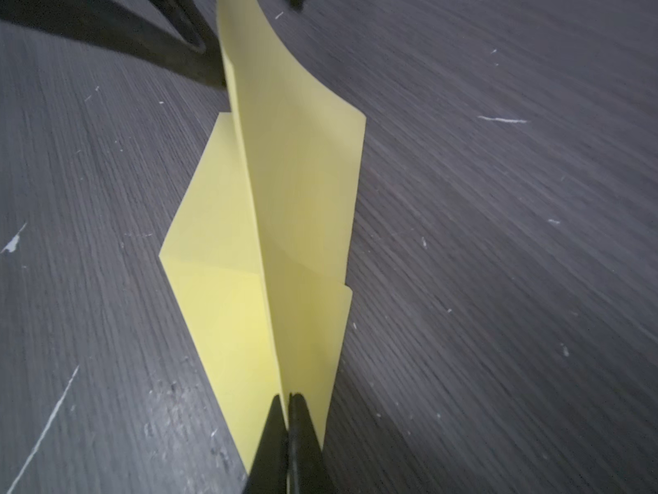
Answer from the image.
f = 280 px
Prompt: Does the surface at (48,67) or the surface at (104,324) sit farther from the camera?
Response: Of the surface at (48,67) and the surface at (104,324), the more distant from the viewpoint is the surface at (48,67).

Prompt: Does the surface at (26,222) or the surface at (166,384) sit farther from the camera?
Response: Of the surface at (26,222) and the surface at (166,384), the more distant from the viewpoint is the surface at (26,222).

Prompt: Does the surface at (566,86) or the surface at (443,443) sit farther from the camera?
Response: Of the surface at (566,86) and the surface at (443,443), the more distant from the viewpoint is the surface at (566,86).

Prompt: Q: distance between the surface at (48,67) and the surface at (26,222)? A rough figure will do.
Response: The surface at (48,67) and the surface at (26,222) are 17 centimeters apart.

Prompt: Please give distance of the surface at (443,443) from the surface at (166,384). A rough figure will do.
Response: Between the surface at (443,443) and the surface at (166,384), the distance is 11 centimeters.

